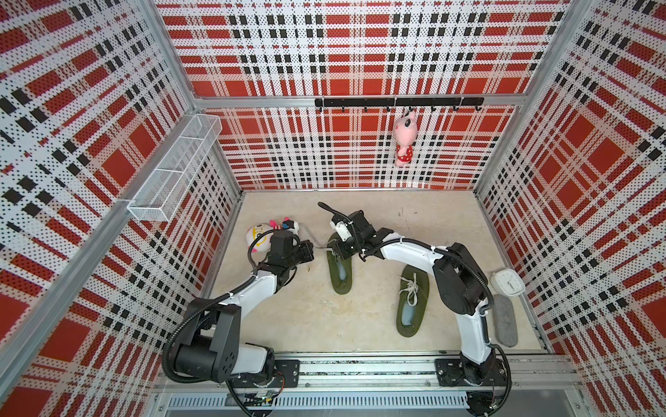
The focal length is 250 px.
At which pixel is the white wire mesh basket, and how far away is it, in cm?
(156, 201), 69.3 cm
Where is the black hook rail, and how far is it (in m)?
(455, 103), 0.908 m
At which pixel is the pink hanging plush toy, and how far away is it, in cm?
(405, 125), 91.9 cm
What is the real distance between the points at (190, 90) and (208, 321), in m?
0.791
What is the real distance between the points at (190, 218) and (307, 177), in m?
0.529
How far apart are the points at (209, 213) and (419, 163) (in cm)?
94.1
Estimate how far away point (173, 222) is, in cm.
82.4
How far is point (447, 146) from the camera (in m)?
1.101
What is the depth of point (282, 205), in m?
1.194
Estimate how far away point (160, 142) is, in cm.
77.6
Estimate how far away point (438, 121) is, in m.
1.009
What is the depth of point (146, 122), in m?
0.721
